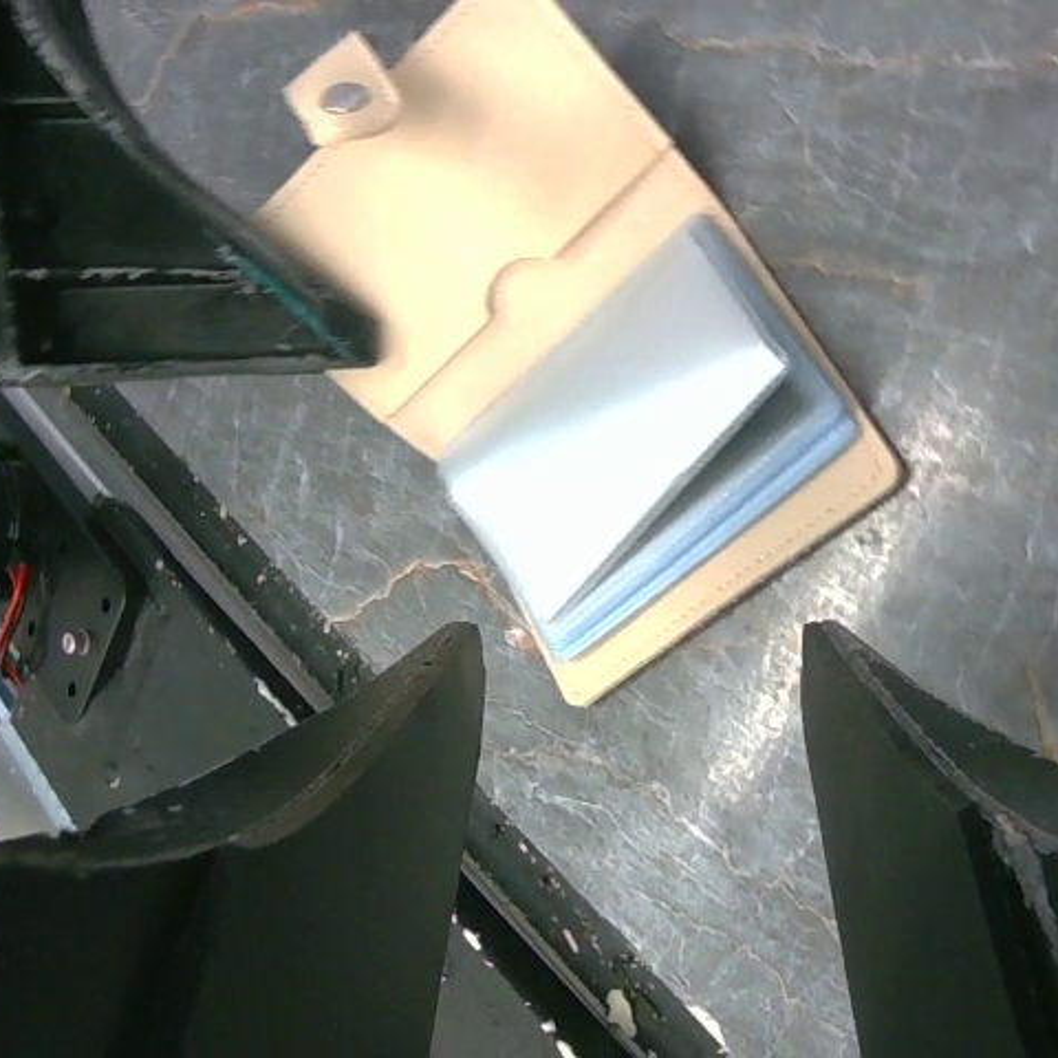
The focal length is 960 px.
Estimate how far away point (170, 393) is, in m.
0.357
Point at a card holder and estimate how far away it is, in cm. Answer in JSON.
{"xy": [494, 188], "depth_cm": 23.0}
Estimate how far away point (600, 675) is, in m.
0.239
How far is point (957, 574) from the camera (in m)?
0.201
